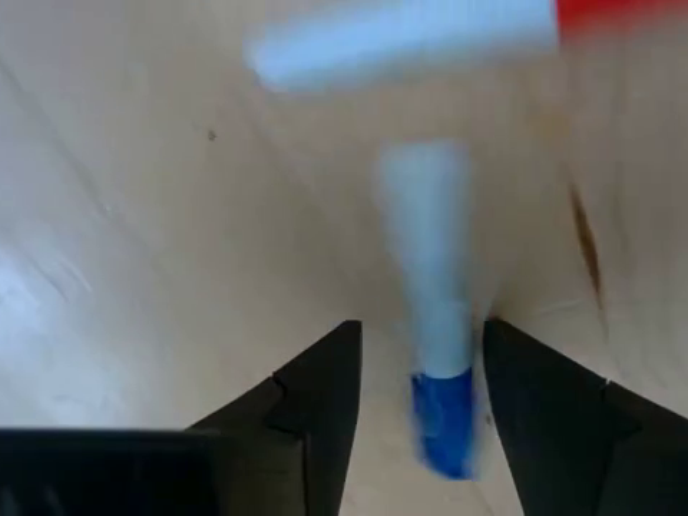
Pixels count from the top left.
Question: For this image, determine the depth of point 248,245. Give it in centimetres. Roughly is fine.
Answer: I'd say 12 centimetres.

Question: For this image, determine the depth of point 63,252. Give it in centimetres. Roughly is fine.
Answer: I'd say 14 centimetres.

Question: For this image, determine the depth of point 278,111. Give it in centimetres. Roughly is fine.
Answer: I'd say 10 centimetres.

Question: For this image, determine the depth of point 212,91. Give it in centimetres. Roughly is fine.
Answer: I'd say 10 centimetres.

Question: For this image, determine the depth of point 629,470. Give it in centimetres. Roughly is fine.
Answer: I'd say 6 centimetres.

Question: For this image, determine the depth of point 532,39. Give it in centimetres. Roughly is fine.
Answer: I'd say 8 centimetres.

